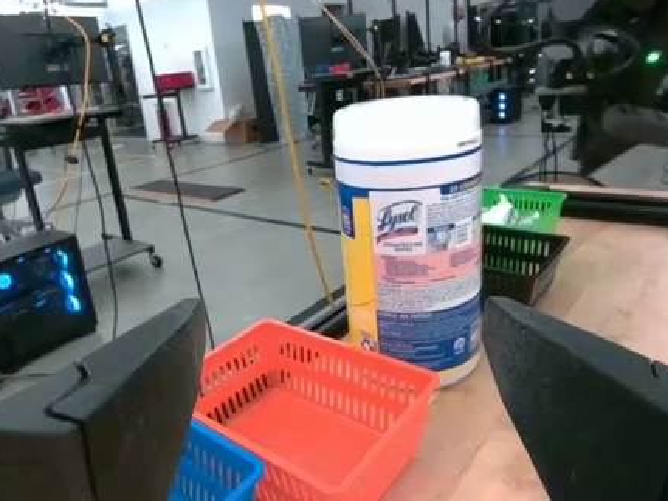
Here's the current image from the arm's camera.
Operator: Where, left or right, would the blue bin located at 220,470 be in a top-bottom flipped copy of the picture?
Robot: Left.
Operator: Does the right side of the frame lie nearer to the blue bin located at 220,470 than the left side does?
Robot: No.
